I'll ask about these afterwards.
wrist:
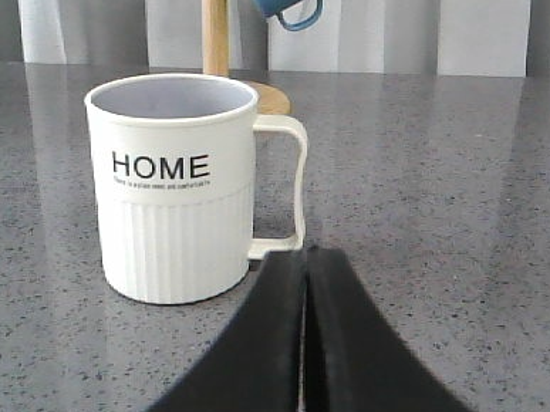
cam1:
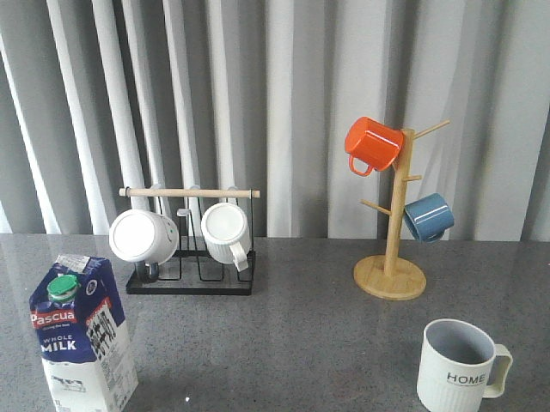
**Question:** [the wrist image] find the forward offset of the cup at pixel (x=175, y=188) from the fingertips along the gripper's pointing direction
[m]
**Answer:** 0.176

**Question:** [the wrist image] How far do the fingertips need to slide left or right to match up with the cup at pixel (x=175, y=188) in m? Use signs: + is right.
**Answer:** -0.057

